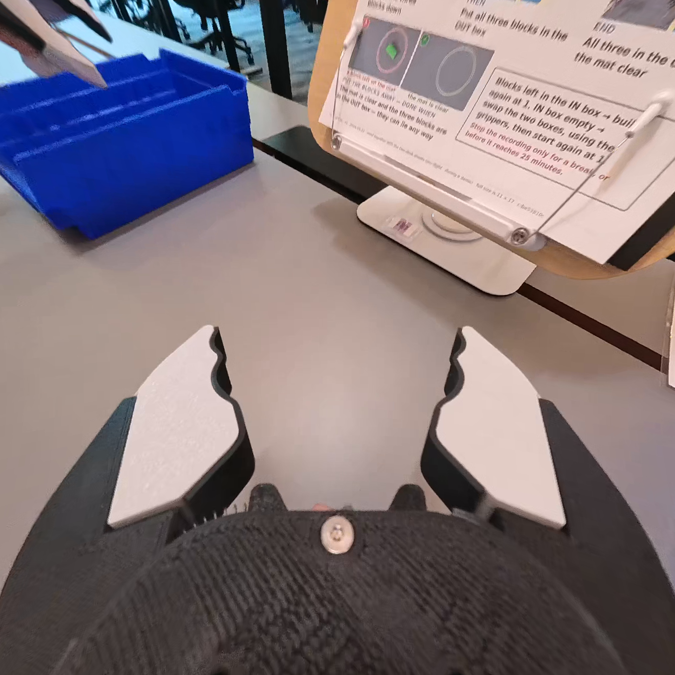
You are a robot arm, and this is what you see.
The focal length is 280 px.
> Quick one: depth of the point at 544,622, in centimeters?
4.1
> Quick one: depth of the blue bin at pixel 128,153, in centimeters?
32.4
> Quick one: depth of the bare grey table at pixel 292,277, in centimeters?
32.3
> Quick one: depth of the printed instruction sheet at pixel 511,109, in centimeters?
20.0
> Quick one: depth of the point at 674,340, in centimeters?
27.8
